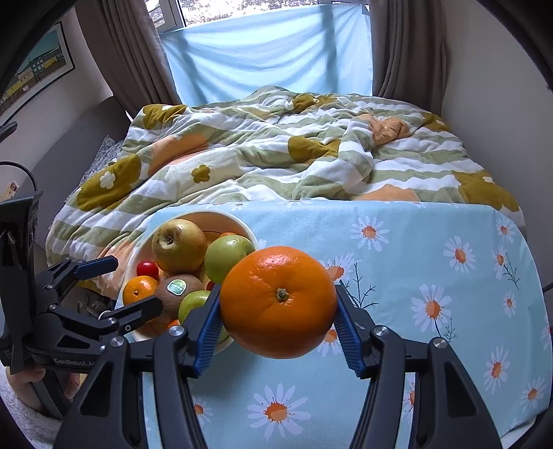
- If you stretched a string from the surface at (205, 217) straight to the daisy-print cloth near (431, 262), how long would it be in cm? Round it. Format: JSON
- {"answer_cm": 31}
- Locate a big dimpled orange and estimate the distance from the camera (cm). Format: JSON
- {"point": [278, 300], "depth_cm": 9}
